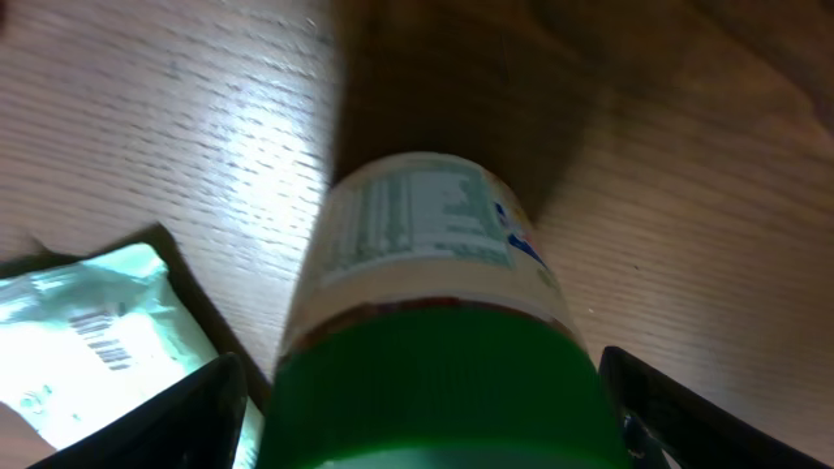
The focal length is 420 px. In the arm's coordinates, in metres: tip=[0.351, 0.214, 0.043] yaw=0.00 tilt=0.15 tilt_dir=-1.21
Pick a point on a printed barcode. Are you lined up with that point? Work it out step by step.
Printed barcode: pixel (91, 325)
Going straight down, the gripper lands at: (404, 249)
Offset right in the image ≈ -0.100 m
Offset up in the image ≈ -0.017 m
Image right, in the arm's axes = (cos(yaw), sin(yaw)) = (cos(0.00), sin(0.00)) = (1.000, 0.000)
Image up, in the arm's axes = (-sin(yaw), cos(yaw)) = (0.000, 1.000)
Move = offset right * image right + offset up * image up = -0.100 * (1.000, 0.000) + (-0.017) * (0.000, 1.000) = (-0.100, -0.017) m
New position = tip + move = (0.351, 0.214) + (-0.100, -0.017) = (0.251, 0.197) m
Length of the move = sqrt((-0.100)^2 + (-0.017)^2) = 0.101 m
Lined up (within 0.02 m)? 0.101 >= 0.02, so no
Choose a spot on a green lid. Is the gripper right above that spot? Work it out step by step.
Green lid: pixel (441, 386)
Going straight down, the gripper lands at: (404, 249)
Offset right in the image ≈ 0.003 m
Offset up in the image ≈ 0.031 m (as if seen from straight overhead; perspective puts the point's pixel below the landing spot)
Image right, in the arm's axes = (cos(yaw), sin(yaw)) = (cos(0.00), sin(0.00)) = (1.000, 0.000)
Image up, in the arm's axes = (-sin(yaw), cos(yaw)) = (0.000, 1.000)
Move = offset right * image right + offset up * image up = 0.003 * (1.000, 0.000) + 0.031 * (0.000, 1.000) = (0.003, 0.031) m
New position = tip + move = (0.351, 0.214) + (0.003, 0.031) = (0.354, 0.245) m
Length of the move = sqrt(0.003^2 + 0.031^2) = 0.031 m
Lined up (within 0.02 m)? 0.031 >= 0.02, so no
